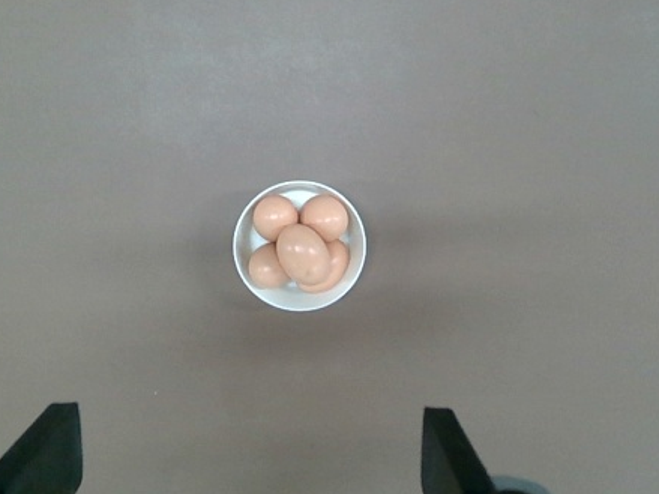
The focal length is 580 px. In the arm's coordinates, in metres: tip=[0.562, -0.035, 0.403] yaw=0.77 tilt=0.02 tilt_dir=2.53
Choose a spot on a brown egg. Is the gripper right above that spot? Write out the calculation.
Brown egg: pixel (302, 251)
Going straight down, the gripper lands at: (280, 239)
Offset right in the image ~ 0.019 m
Offset up in the image ~ -0.009 m
Image right, in the arm's axes = (cos(yaw), sin(yaw)) = (cos(0.77), sin(0.77)) = (0.718, 0.696)
Image up, in the arm's axes = (-sin(yaw), cos(yaw)) = (-0.696, 0.718)
Move = offset right * image right + offset up * image up = 0.019 * (0.718, 0.696) + (-0.009) * (-0.696, 0.718) = (0.020, 0.007) m
Goal = tip + move = (0.562, -0.035) + (0.020, 0.007) = (0.582, -0.028) m
Distance to move = sqrt(0.020**2 + 0.007**2) = 0.021 m
Lined up (within 0.02 m)? 0.021 >= 0.02, so no
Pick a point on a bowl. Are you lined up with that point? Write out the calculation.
Bowl: pixel (288, 296)
Going straight down, the gripper lands at: (280, 239)
Offset right in the image ~ 0.007 m
Offset up in the image ~ -0.057 m
Image right, in the arm's axes = (cos(yaw), sin(yaw)) = (cos(0.77), sin(0.77)) = (0.718, 0.696)
Image up, in the arm's axes = (-sin(yaw), cos(yaw)) = (-0.696, 0.718)
Move = offset right * image right + offset up * image up = 0.007 * (0.718, 0.696) + (-0.057) * (-0.696, 0.718) = (0.045, -0.036) m
Goal = tip + move = (0.562, -0.035) + (0.045, -0.036) = (0.607, -0.071) m
Distance to move = sqrt(0.045**2 + (-0.036)**2) = 0.058 m
Lined up (within 0.02 m)? 0.058 >= 0.02, so no
